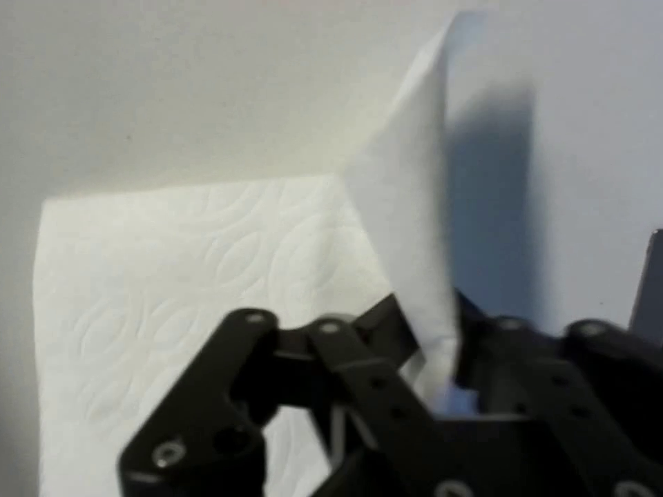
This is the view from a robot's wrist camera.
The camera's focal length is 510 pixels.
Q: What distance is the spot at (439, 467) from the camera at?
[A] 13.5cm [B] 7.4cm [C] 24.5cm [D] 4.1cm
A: [B]
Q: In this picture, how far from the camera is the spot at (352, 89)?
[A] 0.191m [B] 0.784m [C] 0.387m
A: [A]
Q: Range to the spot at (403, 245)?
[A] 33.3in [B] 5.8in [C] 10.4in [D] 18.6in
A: [B]
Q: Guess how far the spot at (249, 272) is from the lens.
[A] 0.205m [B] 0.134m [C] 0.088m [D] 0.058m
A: [A]
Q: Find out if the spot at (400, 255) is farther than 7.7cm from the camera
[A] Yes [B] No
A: [A]
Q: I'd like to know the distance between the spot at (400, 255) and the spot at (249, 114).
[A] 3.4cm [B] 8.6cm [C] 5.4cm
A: [B]
